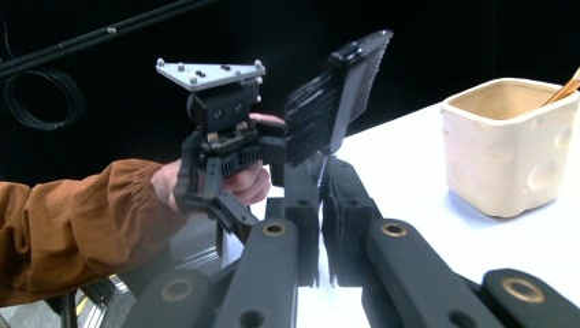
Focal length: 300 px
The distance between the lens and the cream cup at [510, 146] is 24.3 cm.
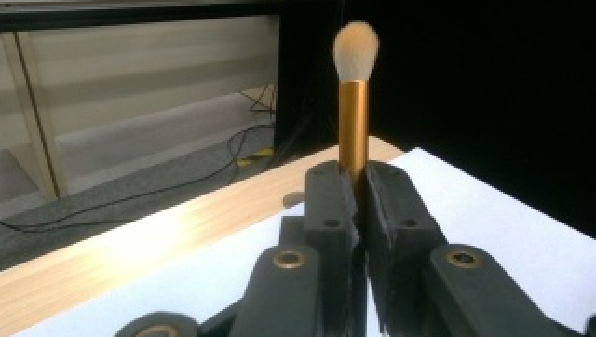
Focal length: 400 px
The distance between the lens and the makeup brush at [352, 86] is 8.4 cm.
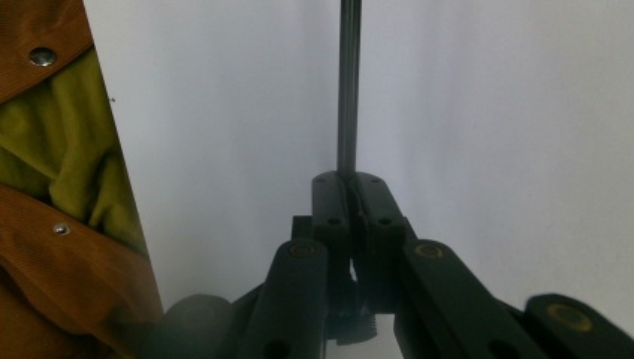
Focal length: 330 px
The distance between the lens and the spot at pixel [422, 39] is 15.2 cm.
